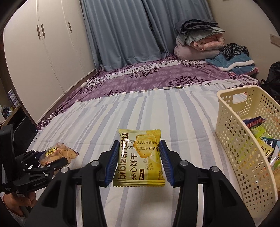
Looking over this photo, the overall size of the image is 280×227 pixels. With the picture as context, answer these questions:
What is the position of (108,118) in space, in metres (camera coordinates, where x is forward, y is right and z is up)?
(0.413, -0.123, -0.011)

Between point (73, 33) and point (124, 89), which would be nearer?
point (124, 89)

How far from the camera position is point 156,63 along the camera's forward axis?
46.84 inches

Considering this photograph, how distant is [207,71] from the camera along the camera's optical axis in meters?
0.742

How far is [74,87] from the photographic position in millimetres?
1043

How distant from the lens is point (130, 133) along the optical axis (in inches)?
5.24

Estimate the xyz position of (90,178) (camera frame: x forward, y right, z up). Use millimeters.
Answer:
(56, -32, -42)

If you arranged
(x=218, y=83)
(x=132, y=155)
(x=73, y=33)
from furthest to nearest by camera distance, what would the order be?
(x=73, y=33)
(x=218, y=83)
(x=132, y=155)

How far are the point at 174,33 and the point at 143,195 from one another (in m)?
1.700

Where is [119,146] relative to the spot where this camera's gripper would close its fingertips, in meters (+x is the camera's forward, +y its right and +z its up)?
(-0.015, -0.024, 0.002)

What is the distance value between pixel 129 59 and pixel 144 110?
4.108ft

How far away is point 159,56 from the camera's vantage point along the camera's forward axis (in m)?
1.276

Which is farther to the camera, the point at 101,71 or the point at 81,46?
the point at 101,71

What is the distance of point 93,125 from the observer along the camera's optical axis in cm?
39.6

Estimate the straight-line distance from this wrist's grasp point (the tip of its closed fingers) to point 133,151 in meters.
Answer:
0.020

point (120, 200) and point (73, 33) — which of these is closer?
point (120, 200)

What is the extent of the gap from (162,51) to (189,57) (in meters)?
0.411

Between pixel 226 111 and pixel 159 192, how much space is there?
0.639 ft

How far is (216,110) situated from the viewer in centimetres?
28.4

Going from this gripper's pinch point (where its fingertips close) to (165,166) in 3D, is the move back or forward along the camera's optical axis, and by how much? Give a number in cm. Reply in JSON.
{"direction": "back", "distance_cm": 4.7}

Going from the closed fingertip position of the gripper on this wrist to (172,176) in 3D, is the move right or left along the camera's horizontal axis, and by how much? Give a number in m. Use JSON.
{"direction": "right", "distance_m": 0.022}

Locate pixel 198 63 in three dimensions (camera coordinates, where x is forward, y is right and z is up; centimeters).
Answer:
(94.0, 63.7, 56.6)

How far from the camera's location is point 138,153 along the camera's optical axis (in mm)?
109

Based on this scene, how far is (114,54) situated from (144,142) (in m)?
1.512

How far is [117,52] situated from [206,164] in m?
1.529

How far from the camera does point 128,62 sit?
140.0 centimetres

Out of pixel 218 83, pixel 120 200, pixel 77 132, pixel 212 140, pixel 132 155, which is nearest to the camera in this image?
pixel 132 155
